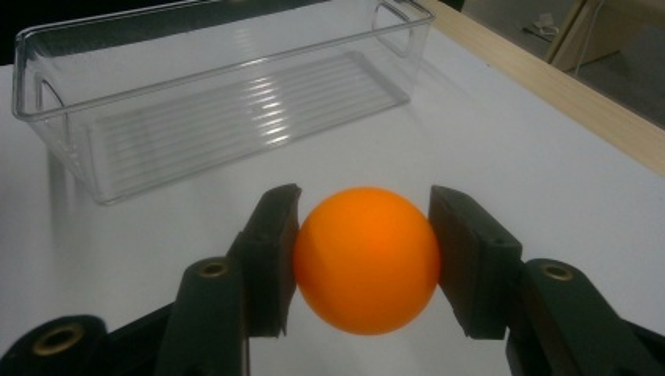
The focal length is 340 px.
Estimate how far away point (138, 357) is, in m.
0.060
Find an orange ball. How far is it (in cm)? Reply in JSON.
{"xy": [366, 251], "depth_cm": 6.9}
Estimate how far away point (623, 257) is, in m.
0.207
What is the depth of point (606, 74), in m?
1.558
